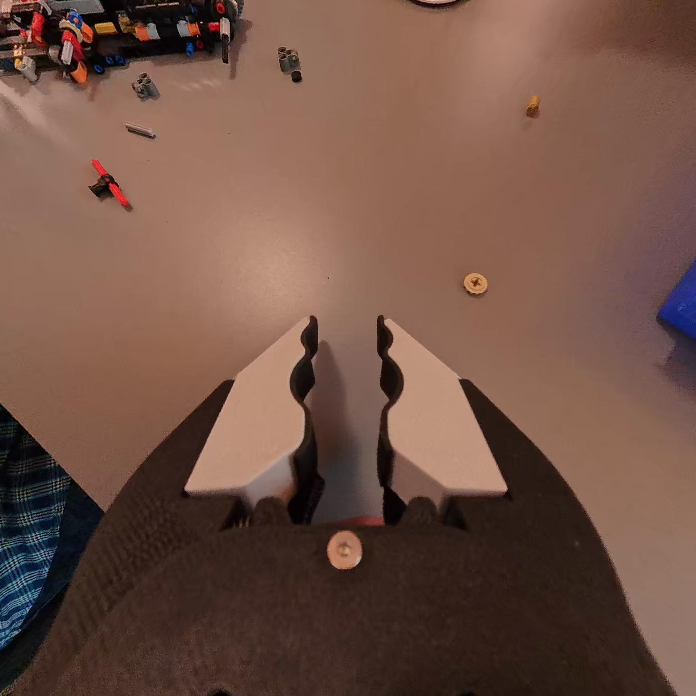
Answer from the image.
- estimated depth of point column 23, row 477: 22.0 centimeters
- point column 627, row 352 range from camera: 15.5 centimeters
- point column 92, row 302 camera depth: 17.5 centimeters
- distant one of point column 197, row 191, point column 680, row 602: Point column 197, row 191
